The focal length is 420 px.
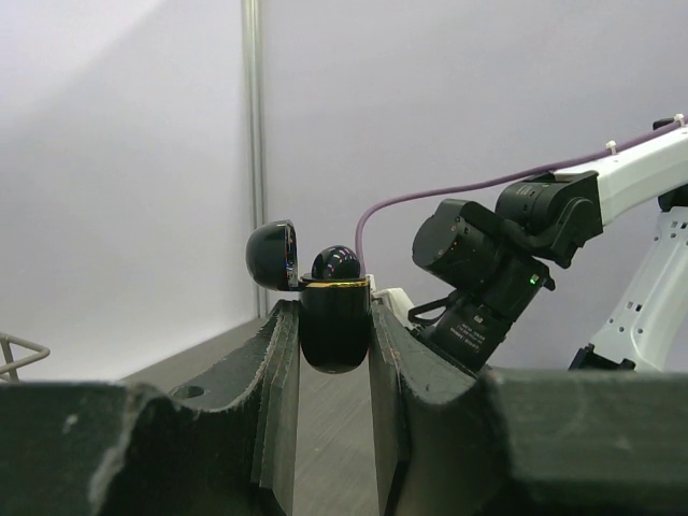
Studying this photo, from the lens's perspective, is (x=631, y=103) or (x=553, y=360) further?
(x=553, y=360)

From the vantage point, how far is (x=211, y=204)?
944mm

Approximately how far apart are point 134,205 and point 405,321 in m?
0.61

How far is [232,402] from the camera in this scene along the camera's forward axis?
62 millimetres

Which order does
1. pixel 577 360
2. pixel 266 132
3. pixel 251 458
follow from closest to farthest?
pixel 251 458 < pixel 577 360 < pixel 266 132

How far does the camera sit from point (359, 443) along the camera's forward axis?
0.56 meters

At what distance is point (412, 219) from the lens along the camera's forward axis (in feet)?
2.86

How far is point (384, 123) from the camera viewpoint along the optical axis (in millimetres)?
870

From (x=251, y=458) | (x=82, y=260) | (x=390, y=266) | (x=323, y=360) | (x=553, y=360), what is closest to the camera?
(x=251, y=458)

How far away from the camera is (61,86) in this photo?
2.140 ft

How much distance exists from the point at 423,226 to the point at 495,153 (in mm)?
479

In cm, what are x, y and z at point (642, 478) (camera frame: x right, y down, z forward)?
(2.1, 1.5, 3.0)

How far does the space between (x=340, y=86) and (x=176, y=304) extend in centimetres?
58.1

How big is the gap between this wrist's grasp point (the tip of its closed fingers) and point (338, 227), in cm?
81.9

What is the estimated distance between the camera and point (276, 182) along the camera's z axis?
40.62 inches

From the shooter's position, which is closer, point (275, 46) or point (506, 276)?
point (506, 276)

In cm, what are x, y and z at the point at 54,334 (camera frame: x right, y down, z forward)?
(-47.2, 12.1, 67.7)

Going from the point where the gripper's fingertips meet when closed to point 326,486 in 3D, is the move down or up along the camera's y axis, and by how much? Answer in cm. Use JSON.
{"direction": "down", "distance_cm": 24.3}

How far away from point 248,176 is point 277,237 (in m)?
0.95

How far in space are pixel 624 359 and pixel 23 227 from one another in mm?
818

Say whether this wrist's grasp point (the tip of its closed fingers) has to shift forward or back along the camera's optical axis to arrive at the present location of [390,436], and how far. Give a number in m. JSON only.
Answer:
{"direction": "back", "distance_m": 0.071}

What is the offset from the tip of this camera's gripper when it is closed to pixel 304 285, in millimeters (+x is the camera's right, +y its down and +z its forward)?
(-10, -10, -11)

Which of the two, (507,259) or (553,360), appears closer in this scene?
(507,259)

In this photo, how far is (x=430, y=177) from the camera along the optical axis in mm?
840

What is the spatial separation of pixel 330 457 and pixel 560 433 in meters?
0.56

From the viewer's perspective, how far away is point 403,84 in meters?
0.84

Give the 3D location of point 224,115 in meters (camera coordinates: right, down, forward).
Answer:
(-0.274, -0.327, 0.950)
